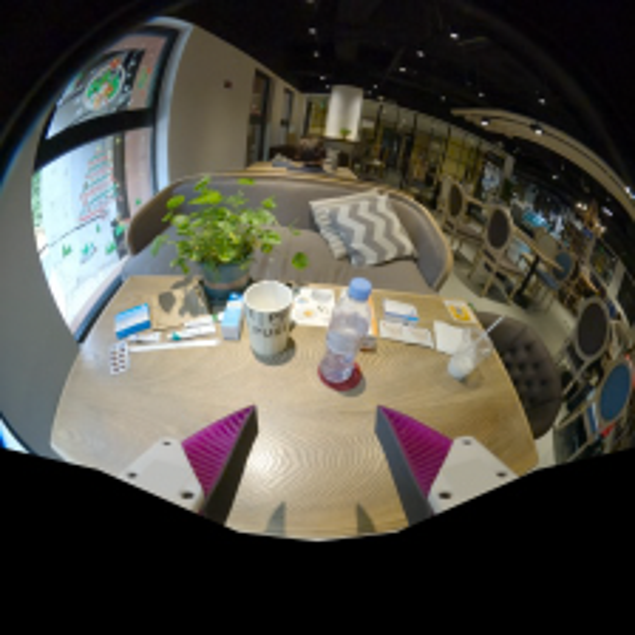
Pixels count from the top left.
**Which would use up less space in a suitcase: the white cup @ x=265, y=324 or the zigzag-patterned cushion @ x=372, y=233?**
The white cup

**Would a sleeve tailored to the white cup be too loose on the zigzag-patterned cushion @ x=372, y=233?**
No

